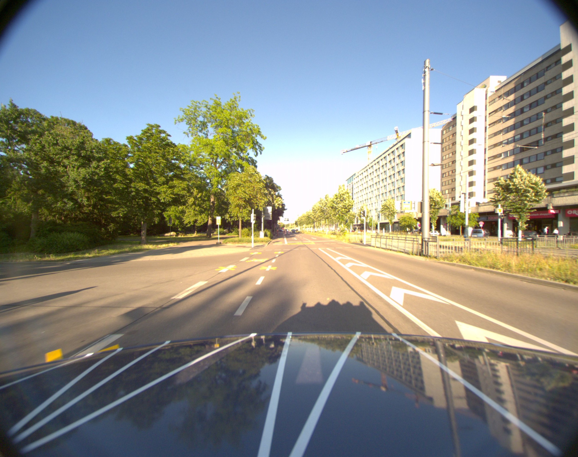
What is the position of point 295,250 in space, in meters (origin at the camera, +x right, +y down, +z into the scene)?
(0.40, 1.56, 15.76)

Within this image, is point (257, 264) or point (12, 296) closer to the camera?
point (12, 296)

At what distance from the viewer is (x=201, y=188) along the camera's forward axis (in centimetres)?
2776

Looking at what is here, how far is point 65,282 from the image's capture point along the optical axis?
686 cm

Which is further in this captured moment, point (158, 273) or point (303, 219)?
point (303, 219)

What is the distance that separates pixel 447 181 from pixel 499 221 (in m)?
26.9

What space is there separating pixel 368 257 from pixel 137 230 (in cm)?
6018

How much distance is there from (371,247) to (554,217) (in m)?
42.4

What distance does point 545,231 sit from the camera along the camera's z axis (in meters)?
31.3

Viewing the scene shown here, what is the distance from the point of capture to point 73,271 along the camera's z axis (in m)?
8.98

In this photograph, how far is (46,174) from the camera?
13.2m

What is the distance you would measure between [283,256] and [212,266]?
14.1 ft

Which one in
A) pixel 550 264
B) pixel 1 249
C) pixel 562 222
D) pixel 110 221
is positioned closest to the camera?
pixel 550 264

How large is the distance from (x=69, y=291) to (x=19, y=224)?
16.3 metres

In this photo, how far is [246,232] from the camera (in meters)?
28.4

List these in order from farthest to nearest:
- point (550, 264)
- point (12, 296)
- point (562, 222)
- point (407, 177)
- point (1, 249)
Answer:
point (407, 177) > point (562, 222) > point (1, 249) > point (550, 264) > point (12, 296)

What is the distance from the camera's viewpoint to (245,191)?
2293 centimetres

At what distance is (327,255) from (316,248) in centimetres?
512

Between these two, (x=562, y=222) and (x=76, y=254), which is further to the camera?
(x=562, y=222)

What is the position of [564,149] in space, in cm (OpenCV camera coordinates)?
(4805, -1425, 3550)

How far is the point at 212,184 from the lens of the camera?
81.6 ft

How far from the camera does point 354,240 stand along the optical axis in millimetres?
21609

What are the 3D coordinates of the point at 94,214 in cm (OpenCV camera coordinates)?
(-2073, -173, 2148)
